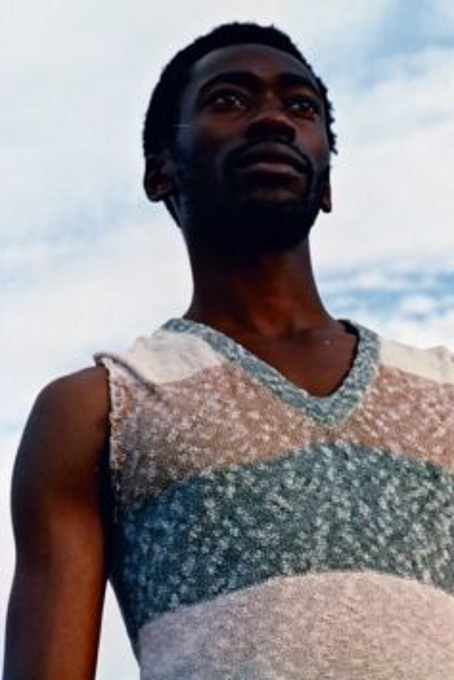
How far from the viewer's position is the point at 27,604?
351cm

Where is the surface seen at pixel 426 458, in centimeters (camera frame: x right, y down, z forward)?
(40, 24, 361)

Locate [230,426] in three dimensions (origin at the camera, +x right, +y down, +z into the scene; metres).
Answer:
(0.01, 0.17, 3.53)

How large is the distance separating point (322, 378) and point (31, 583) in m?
0.74

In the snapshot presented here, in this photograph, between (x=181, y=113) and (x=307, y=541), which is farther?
(x=181, y=113)

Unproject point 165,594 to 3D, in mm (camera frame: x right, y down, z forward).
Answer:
(-117, 486, 3426)

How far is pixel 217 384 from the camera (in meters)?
3.64

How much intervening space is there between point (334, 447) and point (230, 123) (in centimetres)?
91

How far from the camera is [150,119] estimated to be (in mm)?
4511

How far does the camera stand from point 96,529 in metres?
3.59

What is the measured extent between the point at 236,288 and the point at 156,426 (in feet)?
1.89

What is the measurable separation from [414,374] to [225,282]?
50cm

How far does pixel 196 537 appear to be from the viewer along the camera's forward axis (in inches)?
135

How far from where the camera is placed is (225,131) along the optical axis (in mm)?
4054

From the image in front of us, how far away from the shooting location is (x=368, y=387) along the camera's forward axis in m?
3.70

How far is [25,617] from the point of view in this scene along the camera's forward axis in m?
3.51

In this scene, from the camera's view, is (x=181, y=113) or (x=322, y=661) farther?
(x=181, y=113)

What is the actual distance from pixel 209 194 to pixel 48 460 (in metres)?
0.79

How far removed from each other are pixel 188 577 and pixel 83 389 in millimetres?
484

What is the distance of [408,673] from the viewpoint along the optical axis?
10.9 ft

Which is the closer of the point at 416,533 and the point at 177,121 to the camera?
the point at 416,533
